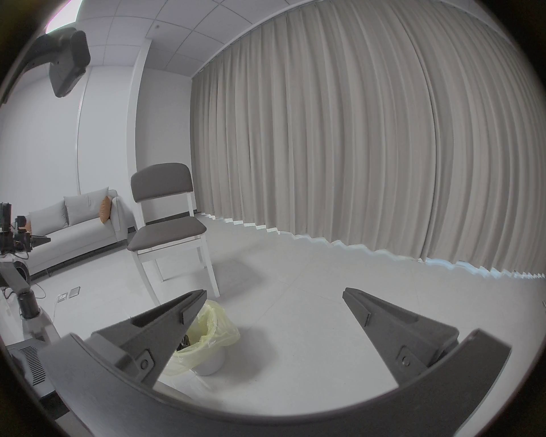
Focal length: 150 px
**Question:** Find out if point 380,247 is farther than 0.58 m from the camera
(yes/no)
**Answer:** Yes.

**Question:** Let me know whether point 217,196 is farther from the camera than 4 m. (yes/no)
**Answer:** No.

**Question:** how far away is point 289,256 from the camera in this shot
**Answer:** Roughly 1.22 m.

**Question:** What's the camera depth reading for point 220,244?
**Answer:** Roughly 1.48 m.

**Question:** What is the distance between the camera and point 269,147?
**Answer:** Roughly 1.55 m.

